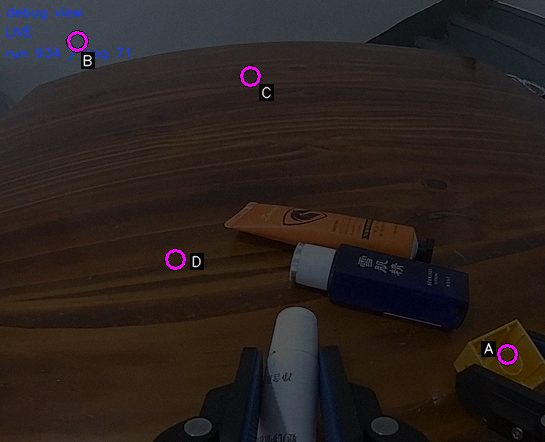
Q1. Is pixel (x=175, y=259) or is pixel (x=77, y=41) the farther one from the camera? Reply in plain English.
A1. Of pixel (x=175, y=259) and pixel (x=77, y=41), the one farther from the camera is pixel (x=77, y=41).

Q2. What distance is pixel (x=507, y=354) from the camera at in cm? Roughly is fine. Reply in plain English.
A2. Relative to the camera, pixel (x=507, y=354) sits at a depth of 12 cm.

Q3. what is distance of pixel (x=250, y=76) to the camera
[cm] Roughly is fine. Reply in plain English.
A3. The distance from the camera to pixel (x=250, y=76) is 46 cm.

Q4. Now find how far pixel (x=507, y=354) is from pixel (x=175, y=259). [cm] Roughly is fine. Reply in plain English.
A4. Pixel (x=507, y=354) lies at a distance from pixel (x=175, y=259) of about 18 cm.

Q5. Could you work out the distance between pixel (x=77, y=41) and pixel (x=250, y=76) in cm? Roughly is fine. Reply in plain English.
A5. The segment joining pixel (x=77, y=41) and pixel (x=250, y=76) has a length of 163 cm.

